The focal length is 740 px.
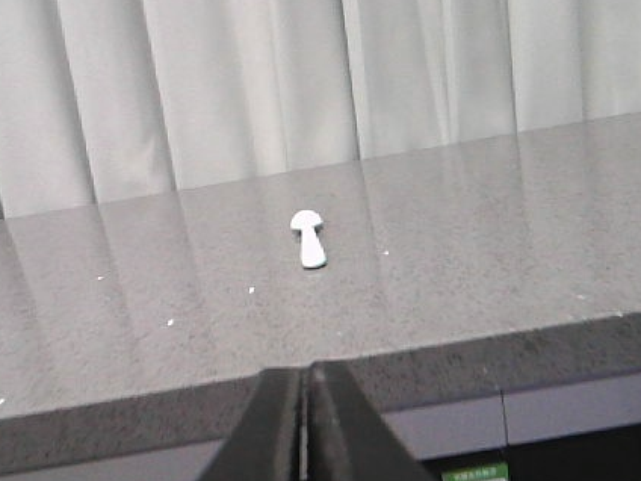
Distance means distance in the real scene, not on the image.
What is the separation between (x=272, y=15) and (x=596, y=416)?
2.303ft

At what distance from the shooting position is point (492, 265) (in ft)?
1.924

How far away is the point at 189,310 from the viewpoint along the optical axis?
59.9 centimetres

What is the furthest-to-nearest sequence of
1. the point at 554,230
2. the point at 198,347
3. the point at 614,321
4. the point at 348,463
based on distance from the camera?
1. the point at 554,230
2. the point at 198,347
3. the point at 614,321
4. the point at 348,463

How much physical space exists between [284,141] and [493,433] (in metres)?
0.657

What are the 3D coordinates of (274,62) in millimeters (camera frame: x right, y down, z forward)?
(-65, -250, 1044)

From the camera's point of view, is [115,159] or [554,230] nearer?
[554,230]

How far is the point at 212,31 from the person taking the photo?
1039mm

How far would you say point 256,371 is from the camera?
0.477 metres

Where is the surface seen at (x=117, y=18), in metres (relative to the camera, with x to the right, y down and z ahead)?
(-0.278, -0.303, 1.014)

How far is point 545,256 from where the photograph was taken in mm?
587

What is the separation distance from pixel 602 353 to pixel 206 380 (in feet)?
0.818

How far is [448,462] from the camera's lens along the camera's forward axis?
508mm

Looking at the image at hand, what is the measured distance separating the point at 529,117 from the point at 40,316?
2.410 feet

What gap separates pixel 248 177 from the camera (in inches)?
43.14

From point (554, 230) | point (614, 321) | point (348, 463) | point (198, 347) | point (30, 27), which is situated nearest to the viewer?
point (348, 463)

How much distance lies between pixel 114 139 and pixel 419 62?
1.474 ft

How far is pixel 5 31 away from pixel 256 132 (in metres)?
0.369

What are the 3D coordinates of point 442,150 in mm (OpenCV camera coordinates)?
(169, -125, 1044)

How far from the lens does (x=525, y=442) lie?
0.508 m

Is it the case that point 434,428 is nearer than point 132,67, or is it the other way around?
point 434,428

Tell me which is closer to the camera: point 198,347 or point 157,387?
point 157,387

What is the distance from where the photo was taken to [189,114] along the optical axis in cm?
105.6
